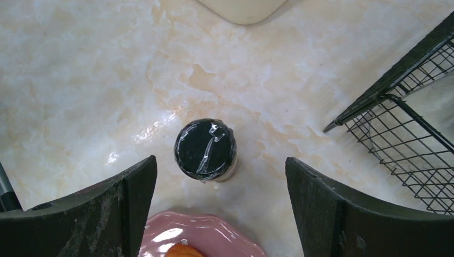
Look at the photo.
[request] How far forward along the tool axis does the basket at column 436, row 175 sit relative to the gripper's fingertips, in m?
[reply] Along where the gripper points, the separation between its tips and the basket at column 436, row 175 is 0.038 m.
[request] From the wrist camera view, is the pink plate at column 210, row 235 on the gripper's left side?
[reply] yes
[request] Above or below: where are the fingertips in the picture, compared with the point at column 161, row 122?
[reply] The fingertips appear below the point at column 161, row 122 in the picture.
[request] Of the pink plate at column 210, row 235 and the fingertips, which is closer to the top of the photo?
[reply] The fingertips are closer to the top edge than the pink plate at column 210, row 235.
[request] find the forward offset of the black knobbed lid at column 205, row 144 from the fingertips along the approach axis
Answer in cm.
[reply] Looking down the gripper's axis, the fingertips are behind the black knobbed lid at column 205, row 144 by 0.8 cm.
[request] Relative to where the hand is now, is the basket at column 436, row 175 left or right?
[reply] Relative to the end effector, the basket at column 436, row 175 falls on the right.
